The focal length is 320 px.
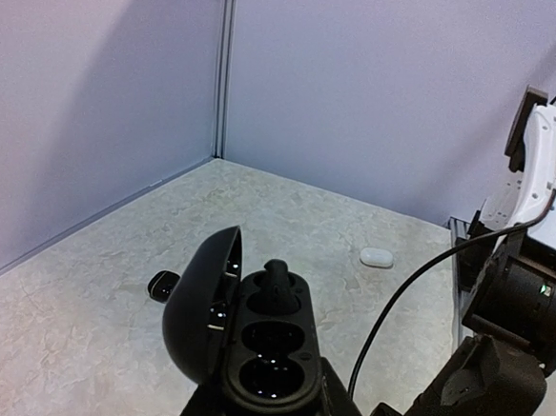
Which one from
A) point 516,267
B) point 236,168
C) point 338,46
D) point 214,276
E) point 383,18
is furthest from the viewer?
point 236,168

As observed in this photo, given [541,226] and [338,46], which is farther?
[338,46]

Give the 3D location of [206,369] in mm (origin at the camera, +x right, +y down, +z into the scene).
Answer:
(-16, 36, 65)

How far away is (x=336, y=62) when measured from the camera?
2.538ft

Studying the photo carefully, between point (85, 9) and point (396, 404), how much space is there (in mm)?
804

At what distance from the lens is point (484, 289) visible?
0.20m

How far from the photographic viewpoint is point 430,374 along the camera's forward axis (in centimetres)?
38.2

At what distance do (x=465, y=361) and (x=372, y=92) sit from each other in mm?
714

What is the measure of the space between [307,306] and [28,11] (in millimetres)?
602

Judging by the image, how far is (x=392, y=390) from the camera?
360mm

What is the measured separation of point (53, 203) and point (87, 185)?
0.288 ft

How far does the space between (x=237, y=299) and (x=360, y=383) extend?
1.184 ft

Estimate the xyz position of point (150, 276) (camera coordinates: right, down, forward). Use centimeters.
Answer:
(-20.9, 11.3, 49.8)

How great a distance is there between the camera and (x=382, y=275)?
0.57 m

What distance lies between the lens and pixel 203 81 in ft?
2.82

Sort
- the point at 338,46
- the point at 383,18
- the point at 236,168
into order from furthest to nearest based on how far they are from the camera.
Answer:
the point at 236,168
the point at 338,46
the point at 383,18

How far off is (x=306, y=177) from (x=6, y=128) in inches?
30.30

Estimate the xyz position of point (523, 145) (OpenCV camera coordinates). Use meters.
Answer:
(0.284, -0.072, 0.298)

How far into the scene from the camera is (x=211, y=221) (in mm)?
666

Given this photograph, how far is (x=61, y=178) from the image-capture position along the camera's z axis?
0.54 metres

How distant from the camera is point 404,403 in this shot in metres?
0.34

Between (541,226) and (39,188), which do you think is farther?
(39,188)

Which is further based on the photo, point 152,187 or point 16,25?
point 152,187
